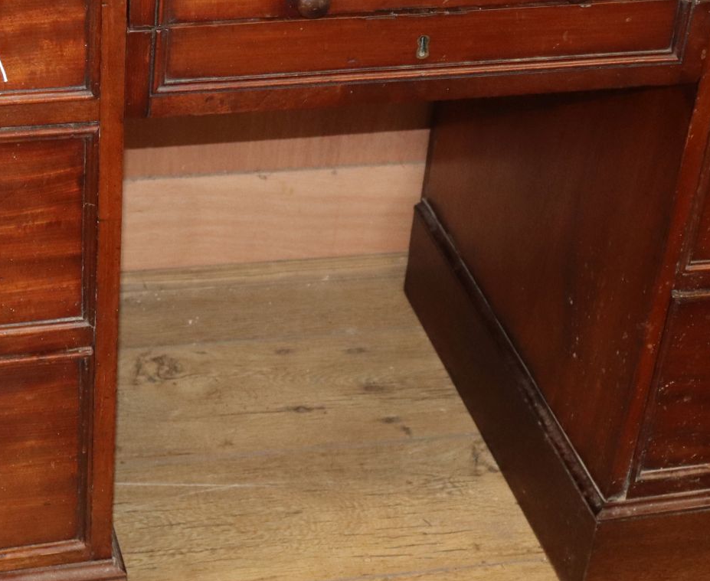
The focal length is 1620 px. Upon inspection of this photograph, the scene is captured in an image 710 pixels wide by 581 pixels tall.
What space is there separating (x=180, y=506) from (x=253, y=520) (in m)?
0.10

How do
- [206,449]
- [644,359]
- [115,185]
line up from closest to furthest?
[115,185]
[644,359]
[206,449]

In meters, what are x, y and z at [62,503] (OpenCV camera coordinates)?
(-0.32, 0.23, 1.77)

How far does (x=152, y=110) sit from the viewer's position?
1533mm

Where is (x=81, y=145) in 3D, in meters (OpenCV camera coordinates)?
(-0.26, -0.14, 1.53)

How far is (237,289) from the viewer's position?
2.50m

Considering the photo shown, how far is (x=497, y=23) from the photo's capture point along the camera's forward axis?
5.17 ft

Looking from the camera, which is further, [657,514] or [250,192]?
[250,192]

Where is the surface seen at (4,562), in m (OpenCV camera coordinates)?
(-0.38, 0.29, 1.78)

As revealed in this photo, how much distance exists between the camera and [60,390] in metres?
1.69

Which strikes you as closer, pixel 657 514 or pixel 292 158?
pixel 657 514

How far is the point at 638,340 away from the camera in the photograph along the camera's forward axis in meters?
1.87

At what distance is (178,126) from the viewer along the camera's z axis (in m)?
2.32

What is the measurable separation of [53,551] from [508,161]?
2.65ft

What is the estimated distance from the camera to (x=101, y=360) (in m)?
1.67

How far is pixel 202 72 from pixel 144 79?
0.06 m

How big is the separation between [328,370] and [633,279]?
637mm

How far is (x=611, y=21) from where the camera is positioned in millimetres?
1609

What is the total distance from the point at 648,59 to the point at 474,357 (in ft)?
2.50

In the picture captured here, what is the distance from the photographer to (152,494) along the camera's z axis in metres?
2.14

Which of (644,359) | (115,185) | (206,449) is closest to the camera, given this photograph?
(115,185)

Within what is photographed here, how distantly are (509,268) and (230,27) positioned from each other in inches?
32.1
